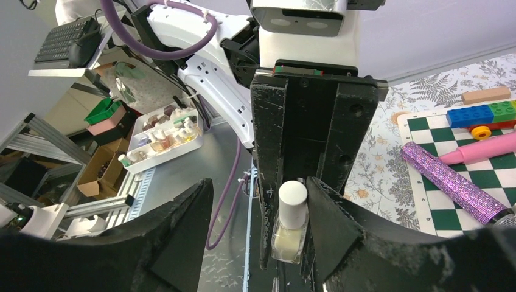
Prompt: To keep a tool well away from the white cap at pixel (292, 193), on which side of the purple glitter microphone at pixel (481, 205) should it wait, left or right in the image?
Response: Right

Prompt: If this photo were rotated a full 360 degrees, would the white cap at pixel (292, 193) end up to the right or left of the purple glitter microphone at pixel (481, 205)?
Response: Left

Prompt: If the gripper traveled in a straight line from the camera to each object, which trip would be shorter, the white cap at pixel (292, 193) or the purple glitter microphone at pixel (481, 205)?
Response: The white cap

